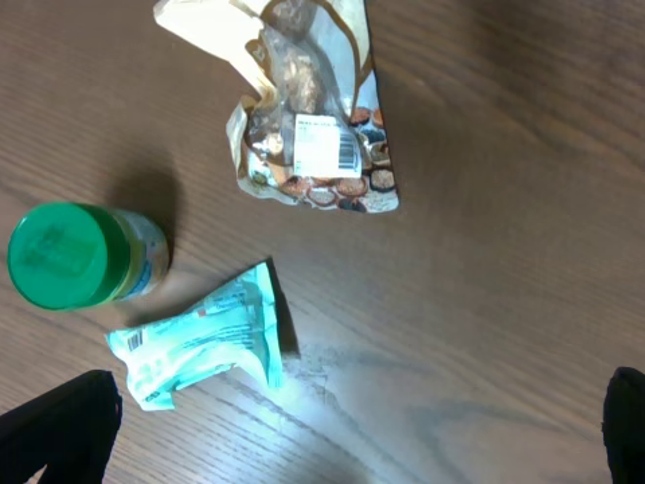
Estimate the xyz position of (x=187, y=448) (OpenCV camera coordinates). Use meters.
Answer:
(-0.103, 0.158, 0.332)

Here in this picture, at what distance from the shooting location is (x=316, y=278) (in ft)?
1.06

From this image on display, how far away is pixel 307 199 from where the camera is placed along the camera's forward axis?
0.30 m

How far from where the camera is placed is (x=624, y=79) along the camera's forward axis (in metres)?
0.30

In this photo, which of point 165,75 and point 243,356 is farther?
point 165,75

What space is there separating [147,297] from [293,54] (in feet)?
0.69

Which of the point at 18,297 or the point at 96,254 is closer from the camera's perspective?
the point at 96,254

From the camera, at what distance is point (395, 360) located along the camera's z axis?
1.039 feet

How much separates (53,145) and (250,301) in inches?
8.31

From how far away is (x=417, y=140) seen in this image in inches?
12.57

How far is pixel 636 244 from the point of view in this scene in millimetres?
301

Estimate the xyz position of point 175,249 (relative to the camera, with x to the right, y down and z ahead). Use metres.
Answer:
(-0.114, 0.006, 0.337)

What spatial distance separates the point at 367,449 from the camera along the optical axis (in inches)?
12.49

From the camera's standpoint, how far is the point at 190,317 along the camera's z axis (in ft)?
0.96

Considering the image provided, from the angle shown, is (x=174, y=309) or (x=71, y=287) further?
(x=174, y=309)

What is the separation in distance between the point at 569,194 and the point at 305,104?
0.20m

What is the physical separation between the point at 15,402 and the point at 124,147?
0.22 meters

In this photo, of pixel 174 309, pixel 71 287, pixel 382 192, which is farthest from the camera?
pixel 174 309

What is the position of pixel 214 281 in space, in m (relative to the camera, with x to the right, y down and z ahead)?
(-0.082, 0.030, 0.333)

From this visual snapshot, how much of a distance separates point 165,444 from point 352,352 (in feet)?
0.53

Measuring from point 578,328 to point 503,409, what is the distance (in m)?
0.08

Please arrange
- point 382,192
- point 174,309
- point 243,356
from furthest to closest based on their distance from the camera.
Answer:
point 174,309 > point 382,192 > point 243,356

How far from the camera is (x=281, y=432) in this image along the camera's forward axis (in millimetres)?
325
